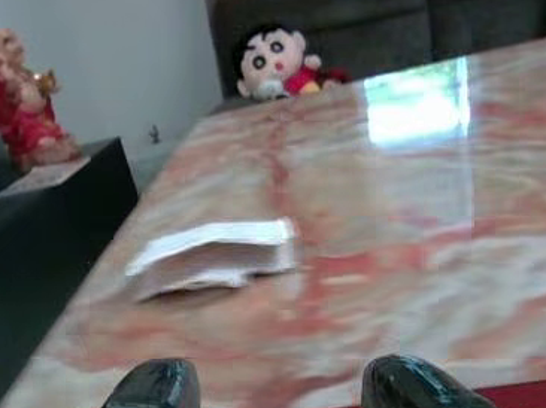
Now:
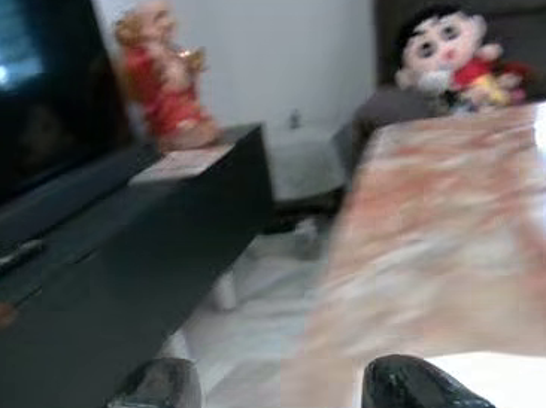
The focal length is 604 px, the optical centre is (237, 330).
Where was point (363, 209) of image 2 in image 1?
[169, 170]
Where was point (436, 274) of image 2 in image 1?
[208, 198]
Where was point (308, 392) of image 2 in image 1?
[106, 268]
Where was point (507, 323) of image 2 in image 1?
[243, 214]
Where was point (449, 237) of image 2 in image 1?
[224, 177]
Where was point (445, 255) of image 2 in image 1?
[217, 186]
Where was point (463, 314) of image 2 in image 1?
[217, 214]
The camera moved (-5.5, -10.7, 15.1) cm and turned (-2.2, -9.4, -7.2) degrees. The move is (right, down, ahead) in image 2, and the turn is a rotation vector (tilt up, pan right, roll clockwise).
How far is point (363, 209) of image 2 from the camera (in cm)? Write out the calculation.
Same point in image 1: (169, 170)
Lens distortion: small
Without the rotation = (169, 170) rotated by (2.2, 9.4, 7.2) degrees = (290, 144)
Shift in x = 290 - 363 = -73 px
Pixels from centre = 290 - 237 = 53 px
Depth = (focal length * move right - pixels from centre * move ahead) / shift = (604 * (-5.5) - 53 * 15.1) / (-73) = (-3322 - 800.3) / (-73) = -4122.3 / (-73) = 56.5 cm
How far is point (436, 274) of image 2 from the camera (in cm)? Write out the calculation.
Same point in image 1: (208, 198)
Lens distortion: small
Without the rotation = (208, 198) rotated by (2.2, 9.4, 7.2) degrees = (326, 176)
Shift in x = 326 - 436 = -110 px
Pixels from centre = 326 - 237 = 89 px
Depth = (focal length * move right - pixels from centre * move ahead) / shift = (604 * (-5.5) - 89 * 15.1) / (-110) = (-3322 - 1343.9) / (-110) = -4665.9 / (-110) = 42.4 cm
